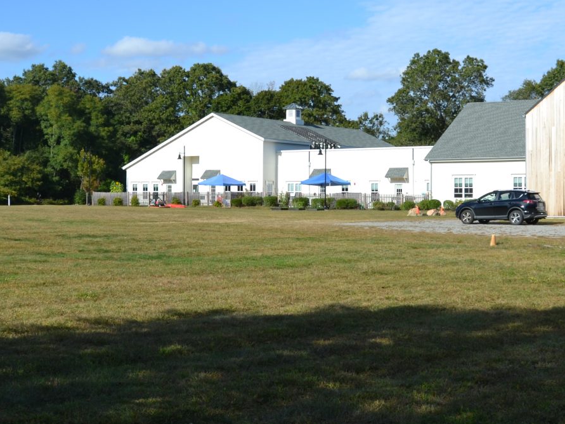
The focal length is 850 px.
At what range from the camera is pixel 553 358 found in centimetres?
844

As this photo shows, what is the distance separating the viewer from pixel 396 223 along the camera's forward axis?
1501 inches

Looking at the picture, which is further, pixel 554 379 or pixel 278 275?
pixel 278 275

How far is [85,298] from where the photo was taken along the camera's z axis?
12373 mm

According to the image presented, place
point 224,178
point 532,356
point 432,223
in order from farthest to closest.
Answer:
point 224,178 > point 432,223 > point 532,356

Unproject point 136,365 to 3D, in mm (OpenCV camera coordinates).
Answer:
(-1333, 1410, 8031)

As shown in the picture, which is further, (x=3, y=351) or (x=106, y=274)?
(x=106, y=274)

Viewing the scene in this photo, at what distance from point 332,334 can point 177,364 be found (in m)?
2.23

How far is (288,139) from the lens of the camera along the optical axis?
237 feet

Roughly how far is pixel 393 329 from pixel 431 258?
973cm

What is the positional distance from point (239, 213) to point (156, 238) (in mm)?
27077

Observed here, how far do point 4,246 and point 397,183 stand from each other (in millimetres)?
45142

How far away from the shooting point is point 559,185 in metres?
49.2

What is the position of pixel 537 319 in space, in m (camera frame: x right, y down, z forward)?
(3.26, 1.37, 10.79)

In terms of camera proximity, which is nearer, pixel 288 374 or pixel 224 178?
pixel 288 374

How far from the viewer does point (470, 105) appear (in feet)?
208

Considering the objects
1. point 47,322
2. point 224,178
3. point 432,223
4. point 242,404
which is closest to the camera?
point 242,404

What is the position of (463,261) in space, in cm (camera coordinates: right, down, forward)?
(398, 109, 1859)

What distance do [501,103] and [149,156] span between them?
3080 centimetres

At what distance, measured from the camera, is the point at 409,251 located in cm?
2162

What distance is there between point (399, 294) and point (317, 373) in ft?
18.1

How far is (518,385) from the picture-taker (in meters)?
7.38

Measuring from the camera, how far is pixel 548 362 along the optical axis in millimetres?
8271
